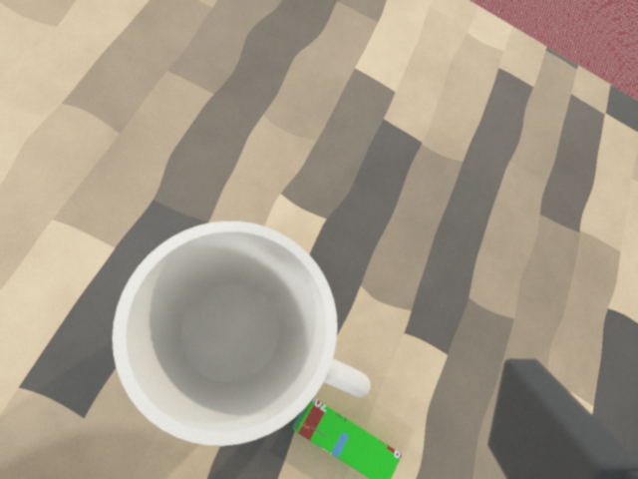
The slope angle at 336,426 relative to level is 0°.
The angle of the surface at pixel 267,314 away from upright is 90°.
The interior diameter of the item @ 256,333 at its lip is 7 cm.
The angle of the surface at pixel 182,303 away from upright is 7°.
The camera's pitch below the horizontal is 71°.
